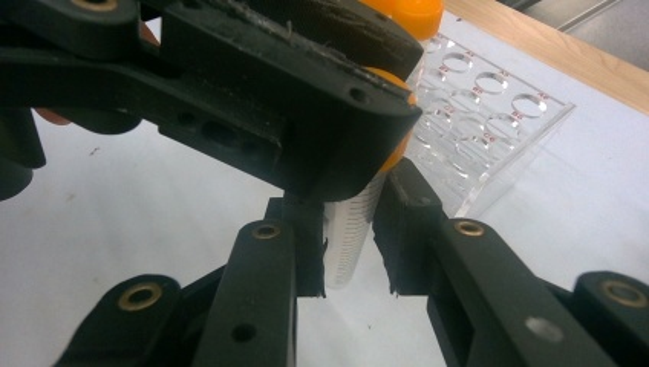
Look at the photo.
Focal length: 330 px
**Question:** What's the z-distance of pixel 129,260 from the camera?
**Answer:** About 202 millimetres.

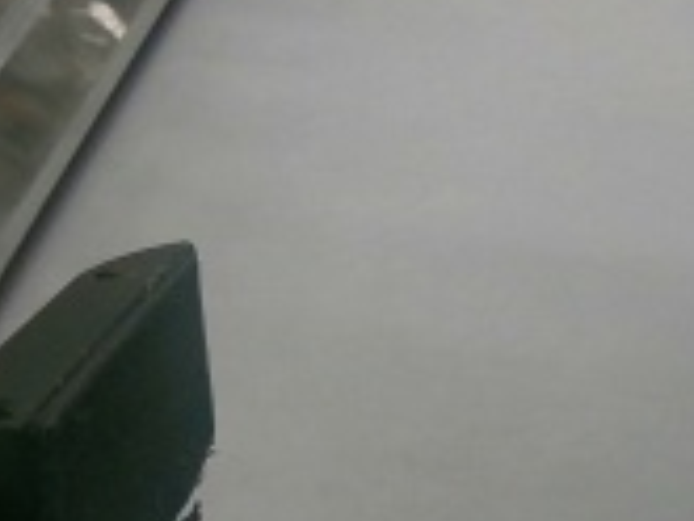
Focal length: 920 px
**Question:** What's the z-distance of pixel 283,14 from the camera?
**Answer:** About 256 millimetres.

